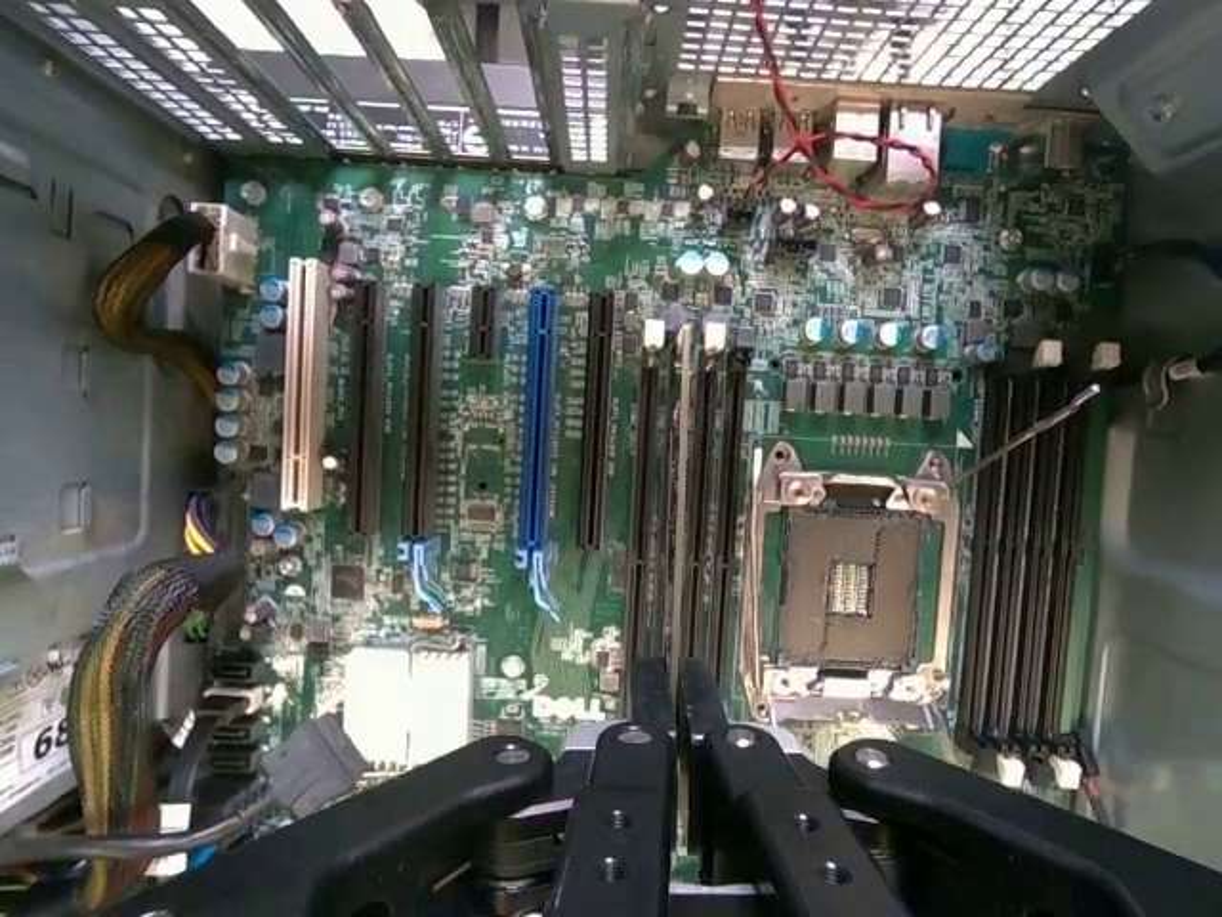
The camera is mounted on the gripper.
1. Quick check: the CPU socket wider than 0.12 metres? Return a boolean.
False
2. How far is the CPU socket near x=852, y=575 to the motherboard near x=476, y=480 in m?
Around 0.140 metres.
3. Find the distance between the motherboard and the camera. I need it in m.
I'd say 0.269 metres.
